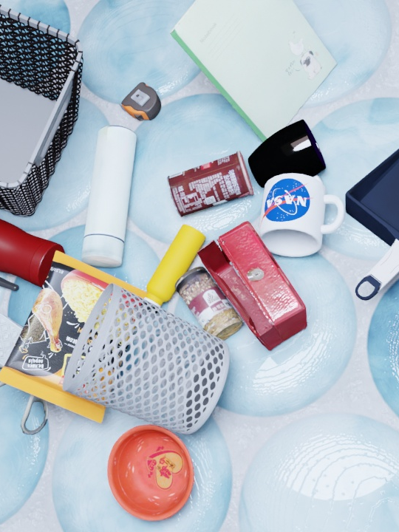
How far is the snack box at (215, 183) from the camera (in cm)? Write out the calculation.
Opposite edges: (171, 196), (247, 172)
Physical size ≈ 12.5 cm
Apparent size = sqrt((247 - 171)^2 + (196 - 172)^2) = 80 px
Focal length ≈ 680 px
Distance from the camera = focal length * physical size / apparent size = 680 * 12.5 / 80 = 106.2 cm
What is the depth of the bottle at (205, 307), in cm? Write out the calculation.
Opposite edges: (185, 273), (230, 336)
Physical size ≈ 11.5 cm
Apparent size = sqrt((230 - 185)^2 + (336 - 273)^2) = 77 px
Distance from the camera = focal length * physical size / apparent size = 680 * 11.5 / 77 = 101.6 cm
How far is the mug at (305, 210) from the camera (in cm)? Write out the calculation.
Opposite edges: (260, 215), (344, 215)
Physical size ≈ 12.3 cm
Apparent size = 344 - 260 = 84 px
Distance from the camera = focal length * physical size / apparent size = 680 * 12.3 / 84 = 99.6 cm
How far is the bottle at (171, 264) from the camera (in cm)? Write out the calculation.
Opposite edges: (196, 228), (152, 302)
Physical size ≈ 13.2 cm
Apparent size = sqrt((196 - 152)^2 + (302 - 228)^2) = 86 px
Distance from the camera = focal length * physical size / apparent size = 680 * 13.2 / 86 = 104.4 cm
